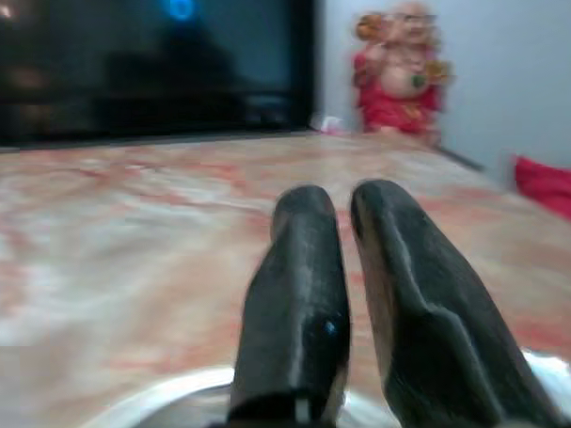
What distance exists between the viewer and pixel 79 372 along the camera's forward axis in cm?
24.0

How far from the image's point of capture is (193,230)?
0.42m

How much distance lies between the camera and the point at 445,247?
0.230 ft

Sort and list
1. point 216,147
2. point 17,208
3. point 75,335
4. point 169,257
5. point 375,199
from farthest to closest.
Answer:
point 216,147, point 17,208, point 169,257, point 75,335, point 375,199

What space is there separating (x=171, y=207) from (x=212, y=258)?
14.3 cm

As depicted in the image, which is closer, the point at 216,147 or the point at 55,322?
the point at 55,322

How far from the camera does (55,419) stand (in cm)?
21.0

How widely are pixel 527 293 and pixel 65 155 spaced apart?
0.82 meters

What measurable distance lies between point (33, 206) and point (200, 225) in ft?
0.77

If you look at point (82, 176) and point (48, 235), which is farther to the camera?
point (82, 176)

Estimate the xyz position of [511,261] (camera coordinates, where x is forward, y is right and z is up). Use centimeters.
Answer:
(36.4, 21.7, -4.6)

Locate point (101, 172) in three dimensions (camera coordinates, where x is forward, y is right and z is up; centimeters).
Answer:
(62.5, -30.2, 6.8)

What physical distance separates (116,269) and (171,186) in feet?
0.71

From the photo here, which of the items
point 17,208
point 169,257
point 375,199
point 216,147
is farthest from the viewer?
point 216,147

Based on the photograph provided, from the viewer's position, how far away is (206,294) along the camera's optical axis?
1.026 ft

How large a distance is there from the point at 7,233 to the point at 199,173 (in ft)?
0.87

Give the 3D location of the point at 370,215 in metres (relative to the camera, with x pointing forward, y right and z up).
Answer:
(0.083, 0.018, 0.000)

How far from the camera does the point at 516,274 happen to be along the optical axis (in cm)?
34.4

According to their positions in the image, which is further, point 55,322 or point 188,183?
point 188,183

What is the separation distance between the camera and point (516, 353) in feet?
0.20

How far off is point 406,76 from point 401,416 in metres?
1.27

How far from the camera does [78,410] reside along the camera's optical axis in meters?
0.21

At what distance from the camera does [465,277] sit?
65 millimetres
